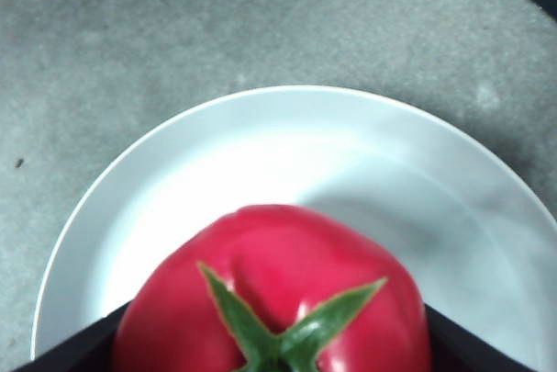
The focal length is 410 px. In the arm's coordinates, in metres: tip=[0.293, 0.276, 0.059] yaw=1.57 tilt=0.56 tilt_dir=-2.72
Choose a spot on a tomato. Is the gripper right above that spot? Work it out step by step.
Tomato: pixel (280, 262)
Going straight down, the gripper lands at: (274, 310)
Error right in the image ~ 0.011 m
Error up in the image ~ 0.013 m
Image right, in the arm's axes = (cos(yaw), sin(yaw)) = (cos(1.57), sin(1.57)) = (0.001, 1.000)
Image up, in the arm's axes = (-sin(yaw), cos(yaw)) = (-1.000, 0.001)
Move = error right * image right + error up * image up = 0.011 * (0.001, 1.000) + 0.013 * (-1.000, 0.001) = (-0.013, 0.011) m
Goal = tip + move = (0.293, 0.276) + (-0.013, 0.011) = (0.280, 0.287) m
Distance to move = sqrt((-0.013)**2 + 0.011**2) = 0.017 m
Lined up (within 0.02 m)? 0.017 < 0.02, so yes
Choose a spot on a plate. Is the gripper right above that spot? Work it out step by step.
Plate: pixel (360, 157)
Going straight down, the gripper lands at: (274, 310)
Error right in the image ~ 0.025 m
Error up in the image ~ 0.051 m
Image right, in the arm's axes = (cos(yaw), sin(yaw)) = (cos(1.57), sin(1.57)) = (0.001, 1.000)
Image up, in the arm's axes = (-sin(yaw), cos(yaw)) = (-1.000, 0.001)
Move = error right * image right + error up * image up = 0.025 * (0.001, 1.000) + 0.051 * (-1.000, 0.001) = (-0.051, 0.025) m
Goal = tip + move = (0.293, 0.276) + (-0.051, 0.025) = (0.242, 0.301) m
Distance to move = sqrt((-0.051)**2 + 0.025**2) = 0.057 m
Lined up (within 0.02 m)? 0.057 >= 0.02, so no
